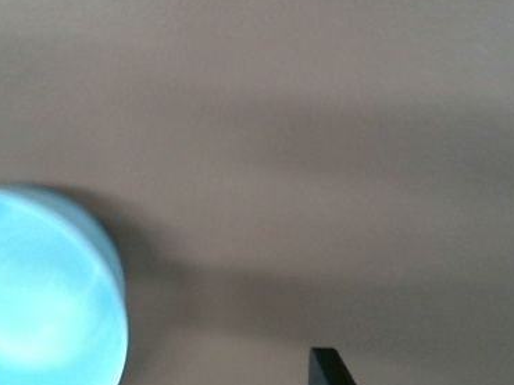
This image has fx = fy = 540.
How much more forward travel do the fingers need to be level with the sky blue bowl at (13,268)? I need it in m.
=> Roughly 0.092 meters ahead of the tips.
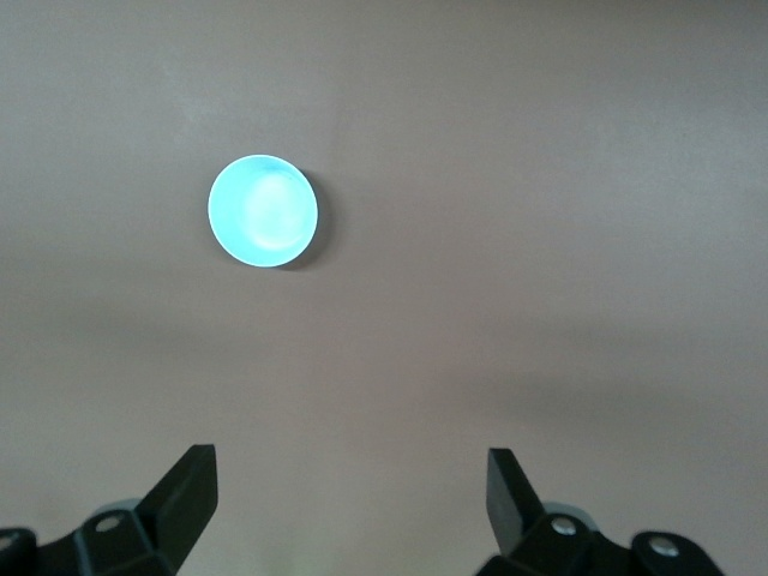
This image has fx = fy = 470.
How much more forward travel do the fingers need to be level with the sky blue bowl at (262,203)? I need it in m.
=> Roughly 0.387 meters ahead of the tips.
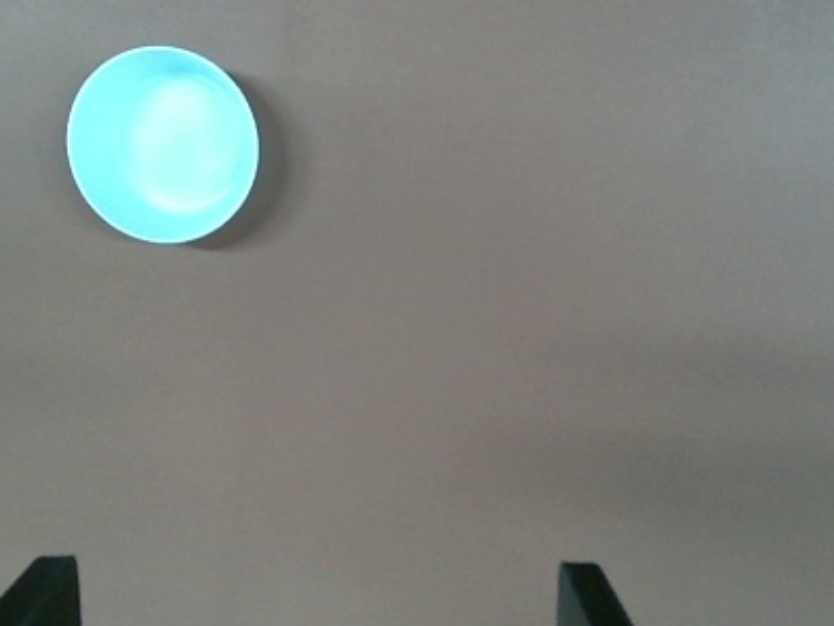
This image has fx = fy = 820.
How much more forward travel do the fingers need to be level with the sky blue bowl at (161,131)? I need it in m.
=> Roughly 0.387 meters ahead of the tips.
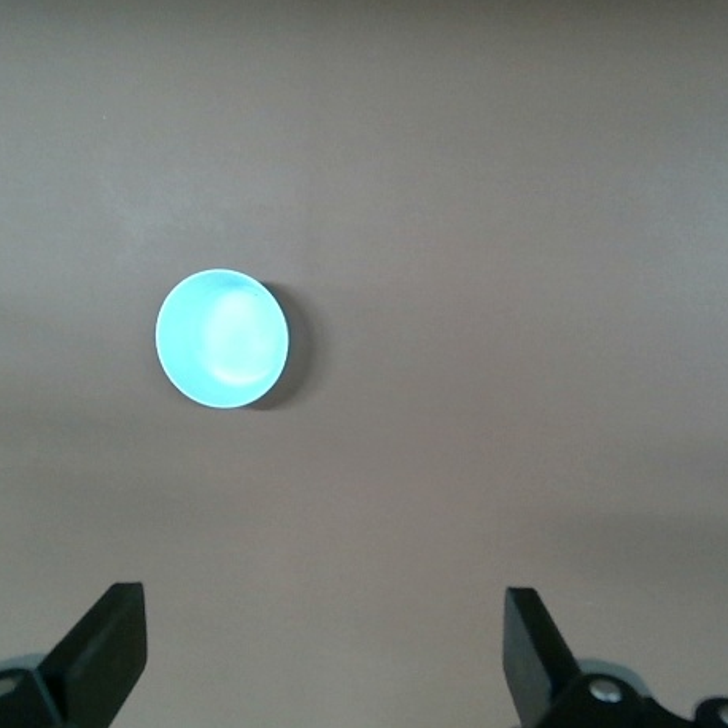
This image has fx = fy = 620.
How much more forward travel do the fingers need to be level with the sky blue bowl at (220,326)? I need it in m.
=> Roughly 0.412 meters ahead of the tips.
